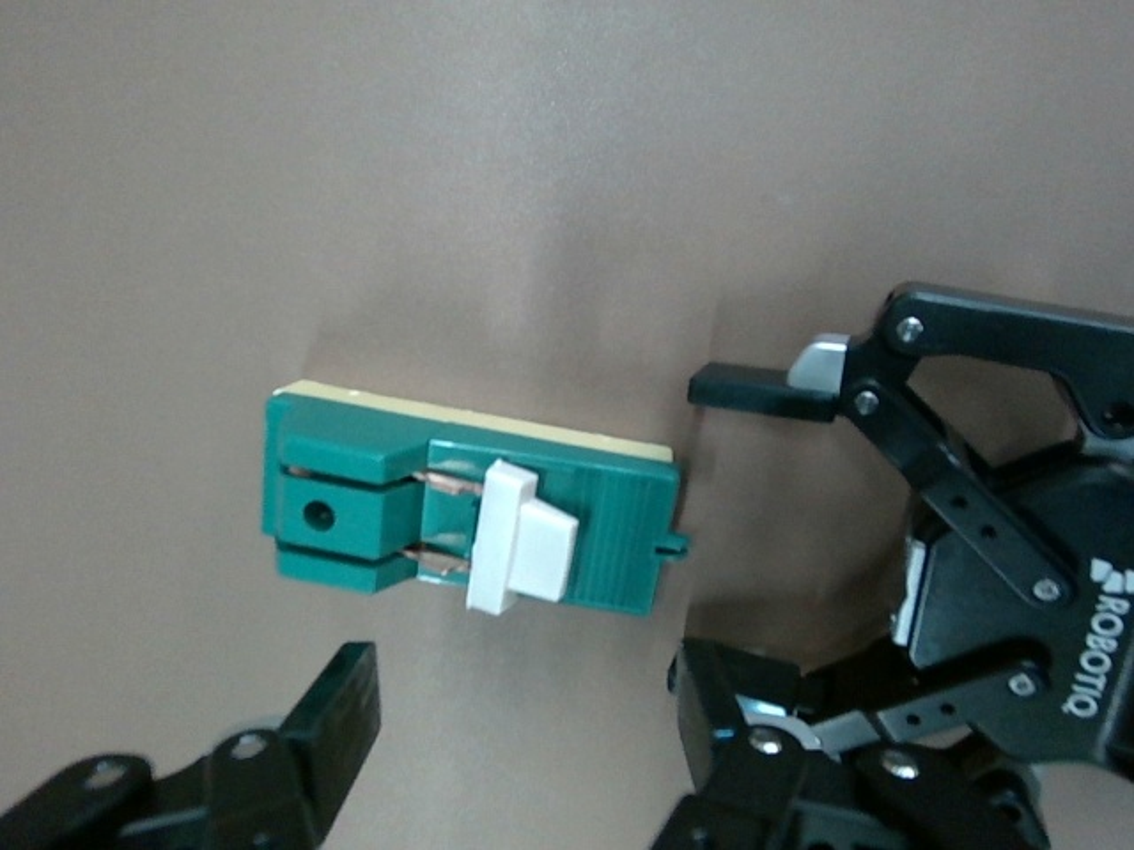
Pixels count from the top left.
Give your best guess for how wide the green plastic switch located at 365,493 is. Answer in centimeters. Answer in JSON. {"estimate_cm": 4.7}
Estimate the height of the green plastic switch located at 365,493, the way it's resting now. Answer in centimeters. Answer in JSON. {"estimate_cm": 4.6}
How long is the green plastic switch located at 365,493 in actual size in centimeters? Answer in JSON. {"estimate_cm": 11.9}
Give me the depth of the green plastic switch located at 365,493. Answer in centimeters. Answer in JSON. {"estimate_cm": 17.1}
